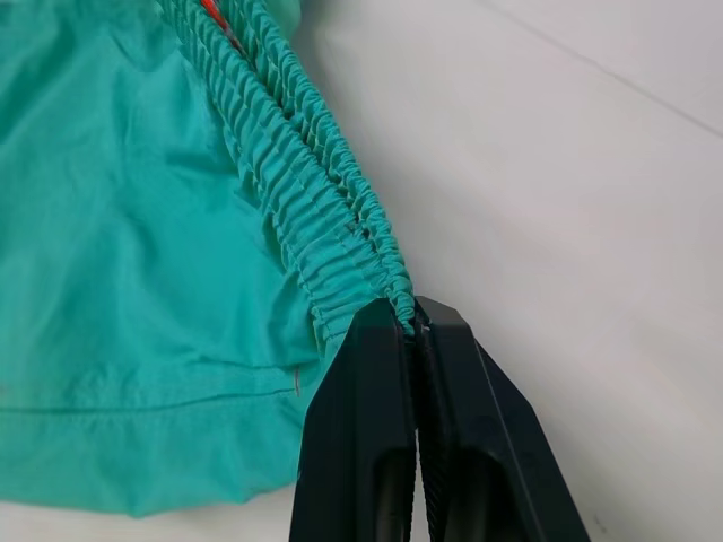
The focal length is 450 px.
Operator: Is the distance from the camera to the surface at <244, 142> smaller than the distance from the camera to the surface at <320, 414>?
1. No
2. Yes
Robot: 1
Operator: Is the distance from the camera to the surface at <321, 158> smaller than the distance from the camera to the surface at <277, 339>?
1. No
2. Yes
Robot: 2
Operator: Is the distance from the camera to the surface at <54, 202> smaller than the distance from the camera to the surface at <235, 97>?
1. Yes
2. No
Robot: 2
Operator: Work out how far the surface at <468, 349> is from the camera's viewpoint.
1. 3 inches
2. 4 inches
Robot: 1
Operator: How long would a straight line from the surface at <277, 339> to the surface at <321, 158> be?
1. 1 inch
2. 2 inches
Robot: 2
